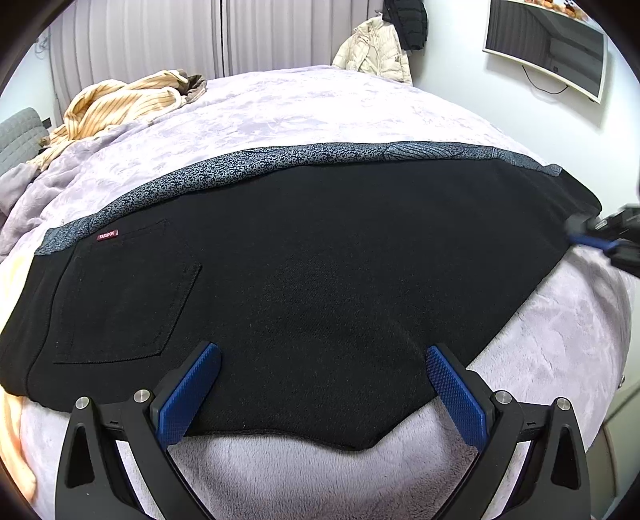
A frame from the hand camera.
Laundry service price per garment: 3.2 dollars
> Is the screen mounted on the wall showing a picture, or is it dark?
The screen is dark, with only reflections visible on it.
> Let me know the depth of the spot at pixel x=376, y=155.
approximately 0.187 metres
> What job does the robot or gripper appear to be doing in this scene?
It seems to be handling a dark piece of clothing laid on a bed, perhaps to fold it.
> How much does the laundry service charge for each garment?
It charges 3.2 dollars per garment.
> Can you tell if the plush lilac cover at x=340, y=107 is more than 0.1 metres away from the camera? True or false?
true
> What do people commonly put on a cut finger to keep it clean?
An adhesive bandage
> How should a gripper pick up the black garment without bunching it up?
Pinch it gently by an edge or corner and lift slowly so the fabric stays smooth.
